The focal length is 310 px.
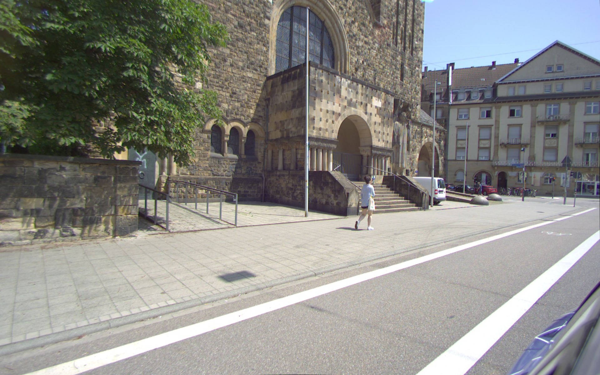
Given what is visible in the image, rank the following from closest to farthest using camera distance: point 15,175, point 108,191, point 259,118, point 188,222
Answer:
point 15,175 → point 108,191 → point 188,222 → point 259,118

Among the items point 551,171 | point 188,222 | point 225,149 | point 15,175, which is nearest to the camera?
point 15,175

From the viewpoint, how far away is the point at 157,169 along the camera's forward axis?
560 inches

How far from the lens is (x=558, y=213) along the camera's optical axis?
1831 centimetres

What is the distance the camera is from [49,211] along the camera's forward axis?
20.4 ft

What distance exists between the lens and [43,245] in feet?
20.0

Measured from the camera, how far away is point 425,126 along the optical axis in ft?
96.9

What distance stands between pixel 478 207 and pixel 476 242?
13578mm

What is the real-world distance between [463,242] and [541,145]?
5593 centimetres

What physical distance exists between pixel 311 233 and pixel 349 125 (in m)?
13.1

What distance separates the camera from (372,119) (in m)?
18.0

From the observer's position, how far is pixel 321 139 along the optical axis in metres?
15.4

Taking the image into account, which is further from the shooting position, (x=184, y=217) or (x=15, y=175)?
(x=184, y=217)

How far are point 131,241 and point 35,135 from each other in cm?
264

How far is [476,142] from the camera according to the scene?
54623 mm

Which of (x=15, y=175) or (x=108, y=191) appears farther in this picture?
(x=108, y=191)

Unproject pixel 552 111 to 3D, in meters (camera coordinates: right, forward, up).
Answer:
(43.95, 53.26, 11.96)

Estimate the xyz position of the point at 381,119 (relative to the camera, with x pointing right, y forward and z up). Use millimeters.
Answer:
(5097, 18567, 3721)

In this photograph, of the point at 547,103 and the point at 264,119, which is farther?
the point at 547,103

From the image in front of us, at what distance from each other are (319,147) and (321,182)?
224cm

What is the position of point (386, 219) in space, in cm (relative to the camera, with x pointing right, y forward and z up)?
(353, 1207, -133)

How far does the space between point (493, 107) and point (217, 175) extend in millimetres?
55156

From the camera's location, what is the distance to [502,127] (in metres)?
53.0
